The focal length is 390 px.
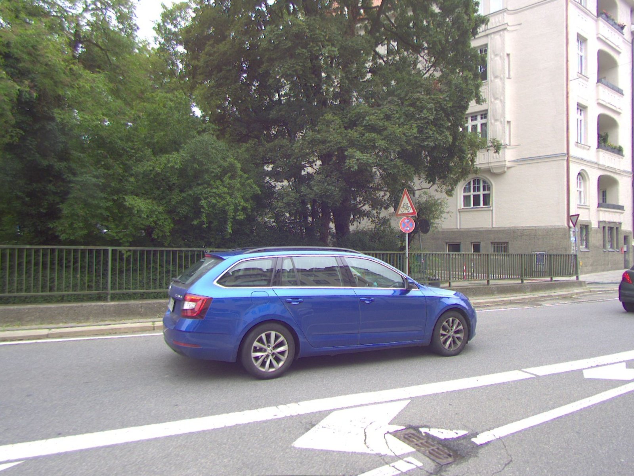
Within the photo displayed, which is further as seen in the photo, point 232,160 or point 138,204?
point 232,160

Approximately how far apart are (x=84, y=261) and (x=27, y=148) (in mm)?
3688

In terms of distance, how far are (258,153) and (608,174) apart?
24.1m

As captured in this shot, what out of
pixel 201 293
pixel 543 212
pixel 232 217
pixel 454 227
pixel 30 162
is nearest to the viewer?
pixel 201 293

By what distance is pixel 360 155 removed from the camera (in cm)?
1151

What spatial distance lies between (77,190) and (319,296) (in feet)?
32.7

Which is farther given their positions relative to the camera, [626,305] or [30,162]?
[30,162]

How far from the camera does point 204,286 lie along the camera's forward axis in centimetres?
423

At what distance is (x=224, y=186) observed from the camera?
499 inches

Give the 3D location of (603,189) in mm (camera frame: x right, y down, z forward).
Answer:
(19812, -3239, 27988)

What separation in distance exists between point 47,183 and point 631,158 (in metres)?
35.9

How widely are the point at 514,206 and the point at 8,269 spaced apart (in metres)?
25.0

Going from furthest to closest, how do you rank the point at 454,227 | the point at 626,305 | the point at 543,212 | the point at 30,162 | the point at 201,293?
1. the point at 454,227
2. the point at 543,212
3. the point at 30,162
4. the point at 626,305
5. the point at 201,293

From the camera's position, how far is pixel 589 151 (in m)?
25.1

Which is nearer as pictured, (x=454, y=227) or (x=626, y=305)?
(x=626, y=305)

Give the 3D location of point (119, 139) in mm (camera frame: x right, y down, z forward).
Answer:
(-6562, -3144, 12666)

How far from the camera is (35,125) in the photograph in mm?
10231

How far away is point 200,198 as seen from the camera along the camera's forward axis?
12275 millimetres

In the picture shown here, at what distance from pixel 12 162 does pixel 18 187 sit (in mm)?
654

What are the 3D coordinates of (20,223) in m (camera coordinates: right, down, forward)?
(-9.54, -0.43, 12.17)

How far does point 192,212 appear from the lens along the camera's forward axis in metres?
13.4

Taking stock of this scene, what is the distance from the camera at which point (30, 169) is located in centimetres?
1094

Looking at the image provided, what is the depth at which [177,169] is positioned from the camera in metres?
14.2
